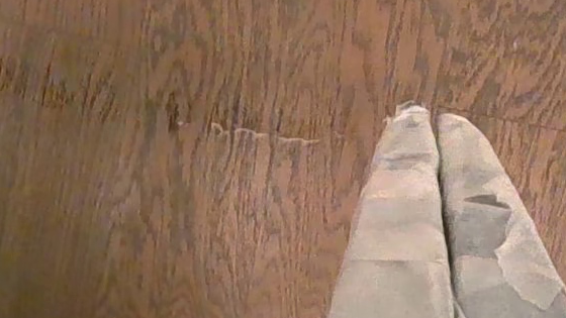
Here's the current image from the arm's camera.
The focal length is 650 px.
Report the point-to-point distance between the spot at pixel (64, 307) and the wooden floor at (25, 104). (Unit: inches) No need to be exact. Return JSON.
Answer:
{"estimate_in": 7}
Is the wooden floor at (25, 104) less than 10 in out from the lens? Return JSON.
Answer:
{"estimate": false}
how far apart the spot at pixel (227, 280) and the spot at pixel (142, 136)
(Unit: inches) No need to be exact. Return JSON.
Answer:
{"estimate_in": 6}
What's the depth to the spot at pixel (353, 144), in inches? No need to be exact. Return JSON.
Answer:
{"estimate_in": 23}
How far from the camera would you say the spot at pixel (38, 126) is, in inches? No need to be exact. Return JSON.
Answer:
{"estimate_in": 24}
